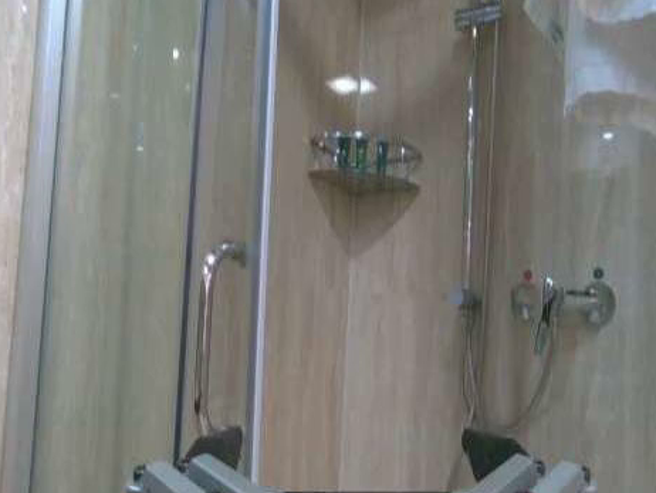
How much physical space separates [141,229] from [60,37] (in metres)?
0.375

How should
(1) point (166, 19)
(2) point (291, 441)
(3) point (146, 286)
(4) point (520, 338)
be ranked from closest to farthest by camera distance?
(3) point (146, 286) < (1) point (166, 19) < (4) point (520, 338) < (2) point (291, 441)

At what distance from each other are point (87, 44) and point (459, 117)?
2.796 ft

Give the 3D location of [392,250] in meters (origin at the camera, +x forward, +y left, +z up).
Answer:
(1.267, -0.176, -0.010)

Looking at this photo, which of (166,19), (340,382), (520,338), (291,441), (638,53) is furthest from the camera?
(340,382)

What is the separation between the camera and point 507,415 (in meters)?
1.017

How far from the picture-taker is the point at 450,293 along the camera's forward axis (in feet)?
3.516

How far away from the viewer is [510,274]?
41.78 inches

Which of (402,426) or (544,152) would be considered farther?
(402,426)

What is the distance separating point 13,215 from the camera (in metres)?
0.679

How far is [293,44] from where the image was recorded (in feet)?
3.877

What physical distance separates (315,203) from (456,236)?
37.1 centimetres

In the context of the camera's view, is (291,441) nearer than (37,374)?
No

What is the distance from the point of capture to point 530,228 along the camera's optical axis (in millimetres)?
1049

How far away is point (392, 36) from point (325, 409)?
2.679 feet

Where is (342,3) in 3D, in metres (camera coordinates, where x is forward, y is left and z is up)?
(1.349, -0.042, 0.517)

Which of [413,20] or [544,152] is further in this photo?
[413,20]

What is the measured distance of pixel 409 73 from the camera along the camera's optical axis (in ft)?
4.280

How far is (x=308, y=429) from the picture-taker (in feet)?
3.931

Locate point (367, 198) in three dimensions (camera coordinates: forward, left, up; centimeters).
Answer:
(133.4, -11.1, 10.2)

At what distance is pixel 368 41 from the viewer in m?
1.401

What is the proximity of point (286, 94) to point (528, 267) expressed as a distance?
2.138ft

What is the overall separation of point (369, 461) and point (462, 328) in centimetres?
36.8
